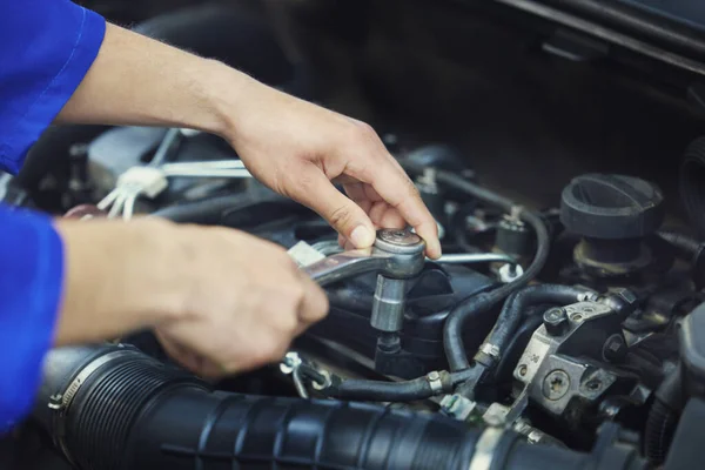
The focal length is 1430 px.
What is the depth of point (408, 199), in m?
0.926
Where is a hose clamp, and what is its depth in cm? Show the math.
Pixel: (72, 393)
Endpoints: (54, 438), (112, 351)
Apparent size = √((112 − 54)² + (438 − 351)²) = 105 px
True size ≈ 6.6 cm
Depth = focal length × true size ÷ apparent size = 1430 × 6.6 ÷ 105 = 89.9 cm
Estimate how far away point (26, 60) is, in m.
0.916
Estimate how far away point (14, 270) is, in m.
0.696
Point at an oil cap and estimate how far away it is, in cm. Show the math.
Pixel: (611, 207)
Endpoints: (561, 205), (663, 209)
Apparent size = √((663 − 561)² + (209 − 205)²) = 102 px
True size ≈ 6.9 cm
Depth = focal length × true size ÷ apparent size = 1430 × 6.9 ÷ 102 = 96.7 cm
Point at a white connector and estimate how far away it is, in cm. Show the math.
Pixel: (143, 181)
Endpoints: (118, 179), (168, 183)
Apparent size = √((168 − 118)² + (183 − 179)²) = 50 px
True size ≈ 4.0 cm
Depth = focal length × true size ÷ apparent size = 1430 × 4.0 ÷ 50 = 114.4 cm
